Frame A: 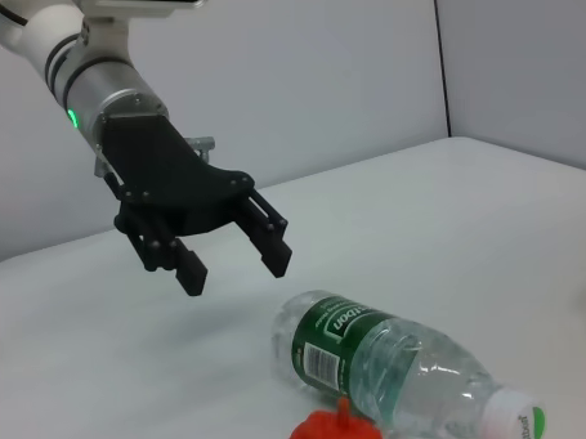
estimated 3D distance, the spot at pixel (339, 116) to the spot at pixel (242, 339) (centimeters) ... 46.6
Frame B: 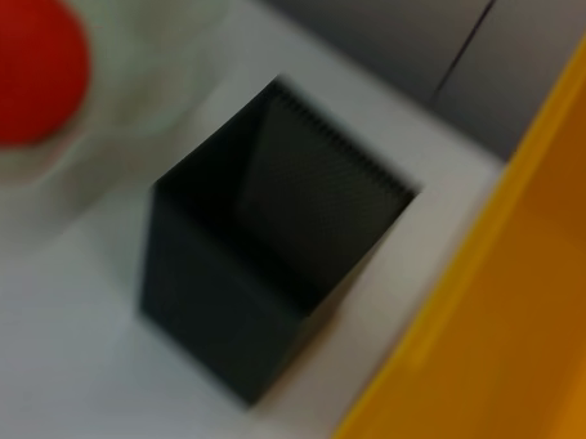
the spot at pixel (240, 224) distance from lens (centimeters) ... 38.3
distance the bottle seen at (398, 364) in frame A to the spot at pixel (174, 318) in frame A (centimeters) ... 27.8
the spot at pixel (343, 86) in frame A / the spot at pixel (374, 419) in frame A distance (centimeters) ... 60.7
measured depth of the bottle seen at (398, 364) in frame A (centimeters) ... 41.6
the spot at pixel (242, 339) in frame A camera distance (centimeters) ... 58.9
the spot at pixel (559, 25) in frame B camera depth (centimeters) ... 43.4
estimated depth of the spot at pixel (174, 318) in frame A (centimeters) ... 64.6
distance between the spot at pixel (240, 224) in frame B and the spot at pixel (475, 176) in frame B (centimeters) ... 14.3
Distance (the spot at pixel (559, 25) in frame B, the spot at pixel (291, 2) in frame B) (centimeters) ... 16.8
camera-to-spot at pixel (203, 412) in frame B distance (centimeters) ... 34.4
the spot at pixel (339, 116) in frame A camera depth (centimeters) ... 98.8
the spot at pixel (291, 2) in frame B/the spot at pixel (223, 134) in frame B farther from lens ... spot at pixel (291, 2) in frame B
